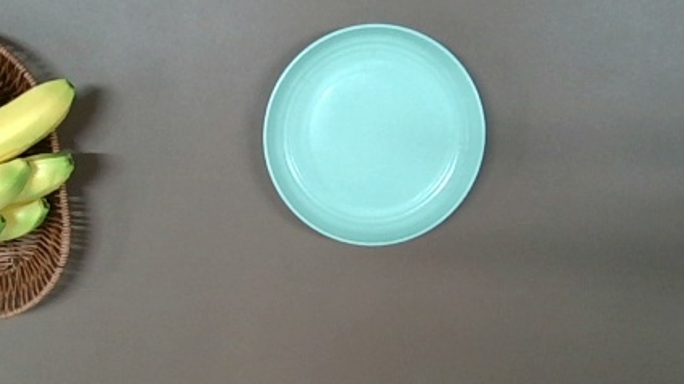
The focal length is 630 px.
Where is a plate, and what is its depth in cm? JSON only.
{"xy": [376, 133], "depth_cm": 57.7}
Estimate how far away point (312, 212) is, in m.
0.586
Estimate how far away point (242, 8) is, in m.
0.558
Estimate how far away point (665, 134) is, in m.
0.577
